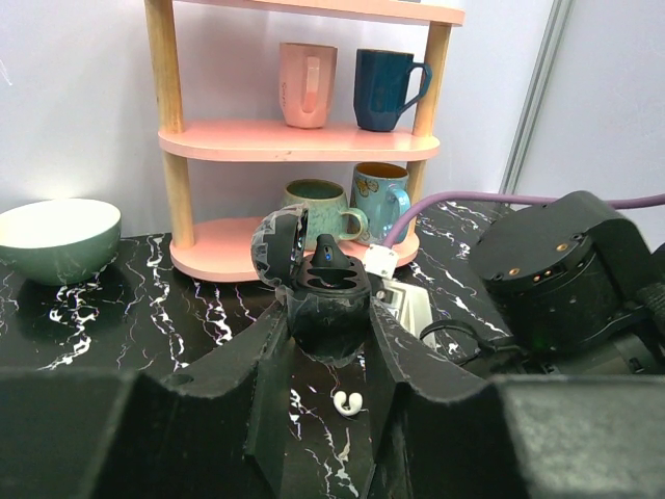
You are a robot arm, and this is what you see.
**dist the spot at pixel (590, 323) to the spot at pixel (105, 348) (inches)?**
That's roughly 18.0 inches.

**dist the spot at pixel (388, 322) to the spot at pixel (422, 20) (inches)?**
That's roughly 19.4 inches.

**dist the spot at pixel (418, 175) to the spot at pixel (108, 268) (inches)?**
That's roughly 19.1 inches.

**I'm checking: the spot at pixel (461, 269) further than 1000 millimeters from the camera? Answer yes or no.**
no

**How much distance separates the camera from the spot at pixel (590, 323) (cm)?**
The camera is 18.5 centimeters from the spot at pixel (590, 323).

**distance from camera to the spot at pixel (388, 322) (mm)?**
114 millimeters, roughly.

